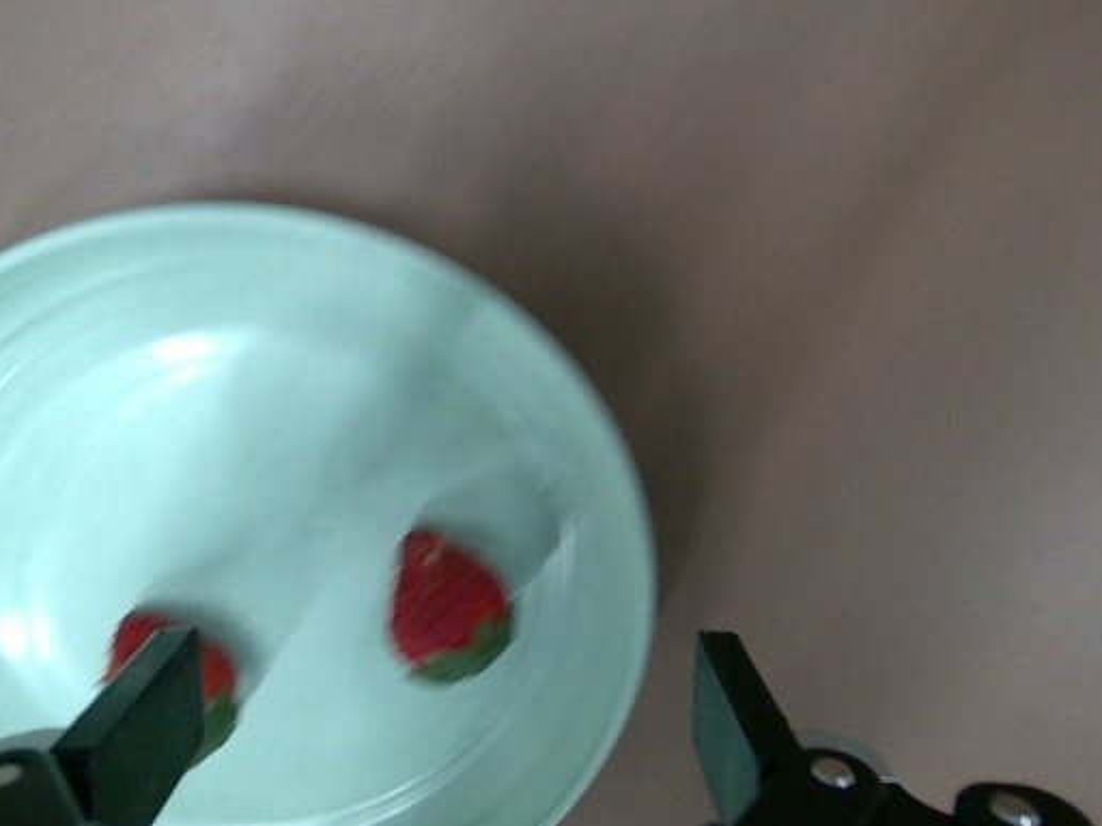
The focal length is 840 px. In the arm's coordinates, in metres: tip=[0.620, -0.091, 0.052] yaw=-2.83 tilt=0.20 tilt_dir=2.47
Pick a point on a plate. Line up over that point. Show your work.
Plate: at (242, 392)
Where the gripper would land: (440, 526)
Offset right in the picture ~ -0.047 m
Offset up in the picture ~ 0.038 m
Picture right, in the arm's axes = (cos(yaw), sin(yaw)) = (cos(-2.83), sin(-2.83)) = (-0.952, -0.307)
Picture up, in the arm's axes = (-sin(yaw), cos(yaw)) = (0.307, -0.952)
Move = offset right * picture right + offset up * picture up = -0.047 * (-0.952, -0.307) + 0.038 * (0.307, -0.952) = (0.056, -0.022) m
Target = tip + move = (0.620, -0.091) + (0.056, -0.022) = (0.676, -0.113) m
Length of the move = sqrt(0.056**2 + (-0.022)**2) = 0.060 m
Already lined up (within 0.02 m)? 0.060 >= 0.02, so no
